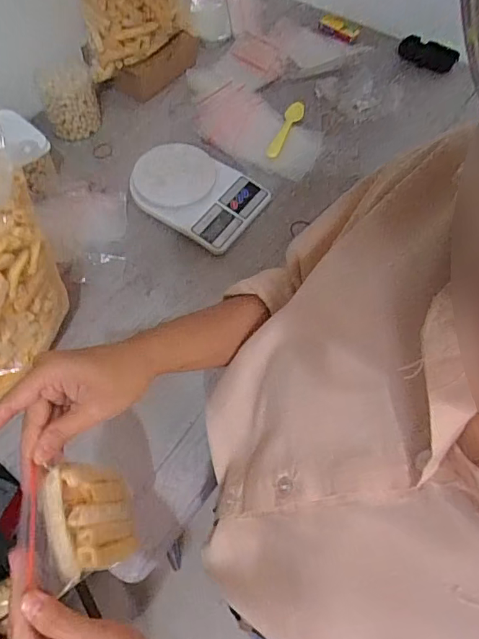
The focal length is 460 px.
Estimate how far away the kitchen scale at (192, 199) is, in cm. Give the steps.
Opposite edges: (138, 158), (249, 225)
Actual span across the line of sight ≈ 20.9 cm
Span in pixels = sqrt((249 - 138)^2 + (225 - 158)^2) = 130 px
Depth = focal length * actual span / span in pixels = 460 * 20.9 / 130 = 74.0 cm
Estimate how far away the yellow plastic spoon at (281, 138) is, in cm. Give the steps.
Opposite edges: (300, 101), (272, 159)
Actual span across the line of sight ≈ 11.7 cm
Span in pixels = sqrt((300 - 272)^2 + (159 - 101)^2) = 64 px
Depth = focal length * actual span / span in pixels = 460 * 11.7 / 64 = 84.1 cm
